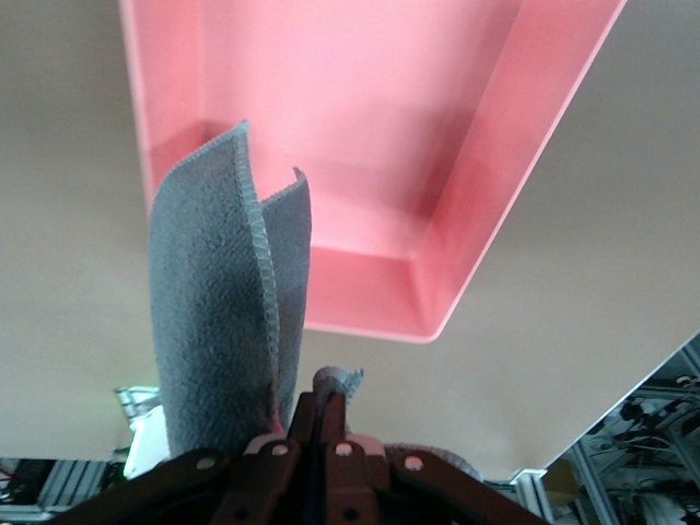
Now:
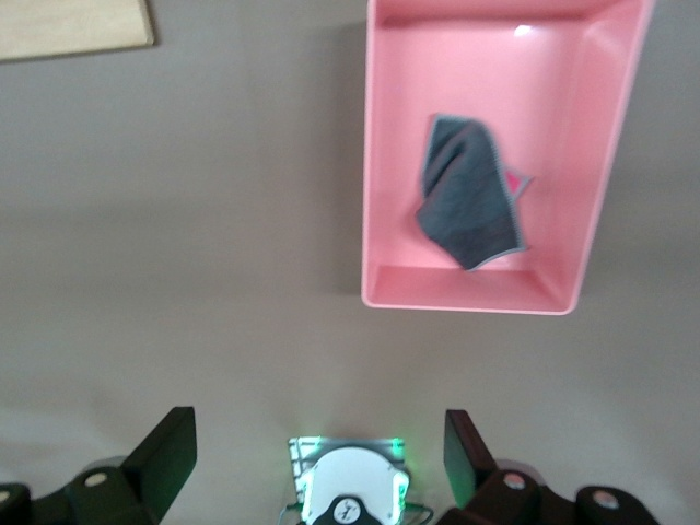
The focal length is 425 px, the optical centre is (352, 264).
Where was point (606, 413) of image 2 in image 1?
[459, 391]
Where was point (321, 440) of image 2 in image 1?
[156, 389]
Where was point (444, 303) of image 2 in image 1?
hidden
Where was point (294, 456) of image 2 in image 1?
[125, 401]
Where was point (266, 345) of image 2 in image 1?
[65, 299]
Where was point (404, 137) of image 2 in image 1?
[244, 57]
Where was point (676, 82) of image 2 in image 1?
[648, 56]
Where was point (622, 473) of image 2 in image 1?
[463, 431]
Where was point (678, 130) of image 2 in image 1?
[626, 124]
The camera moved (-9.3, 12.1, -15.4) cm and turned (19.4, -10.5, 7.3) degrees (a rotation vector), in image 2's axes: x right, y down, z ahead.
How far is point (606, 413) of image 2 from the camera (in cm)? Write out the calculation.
Match in image 1: (459, 391)
Lens distortion: small
With the camera's turn undone = (459, 391) rotated by (-19.4, 10.5, -7.3) degrees = (608, 566)
Disparity in y = 566 - 413 = 153 px
Pixels from centre = 566 - 264 = 302 px
Depth = (focal length × move down - pixels from centre × move ahead) / disparity = (425 × 12.1 - 302 × (-15.4)) / 153 = (5142.5 - (-4650.8)) / 153 = 9793.3 / 153 = 64.0 cm
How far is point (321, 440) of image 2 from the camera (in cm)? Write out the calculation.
Match in image 1: (156, 389)
Lens distortion: small
With the camera's turn undone = (156, 389) rotated by (-19.4, 10.5, -7.3) degrees = (247, 578)
Disparity in y = 578 - 440 = 138 px
Pixels from centre = 578 - 264 = 314 px
Depth = (focal length × move down - pixels from centre × move ahead) / disparity = (425 × 12.1 - 314 × (-15.4)) / 138 = (5142.5 - (-4835.6)) / 138 = 9978.1 / 138 = 72.3 cm
